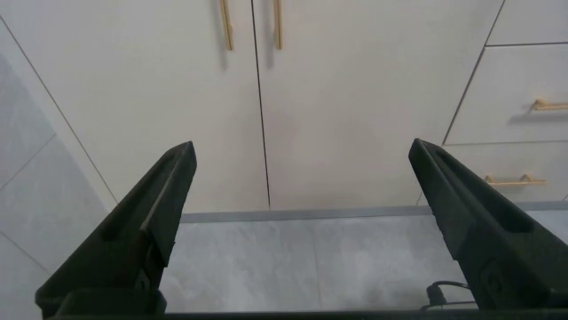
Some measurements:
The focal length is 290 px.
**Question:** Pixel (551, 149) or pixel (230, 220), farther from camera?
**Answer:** Pixel (230, 220)

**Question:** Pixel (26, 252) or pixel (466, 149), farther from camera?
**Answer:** Pixel (466, 149)

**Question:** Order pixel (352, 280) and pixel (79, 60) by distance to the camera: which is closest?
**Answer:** Pixel (79, 60)

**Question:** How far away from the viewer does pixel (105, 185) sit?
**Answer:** Approx. 70.6 centimetres

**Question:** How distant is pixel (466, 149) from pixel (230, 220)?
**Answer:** Approx. 65.5 centimetres

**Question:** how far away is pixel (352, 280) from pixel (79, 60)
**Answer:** Approx. 77.2 centimetres

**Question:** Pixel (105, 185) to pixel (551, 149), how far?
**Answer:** Approx. 104.9 centimetres

